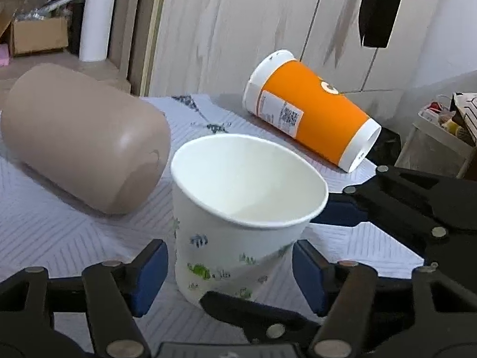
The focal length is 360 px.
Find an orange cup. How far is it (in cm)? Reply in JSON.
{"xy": [283, 93], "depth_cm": 34.8}
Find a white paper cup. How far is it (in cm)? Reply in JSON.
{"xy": [247, 195], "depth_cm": 18.8}
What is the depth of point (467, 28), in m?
1.061
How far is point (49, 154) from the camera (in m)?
0.197
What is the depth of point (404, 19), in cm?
102.7
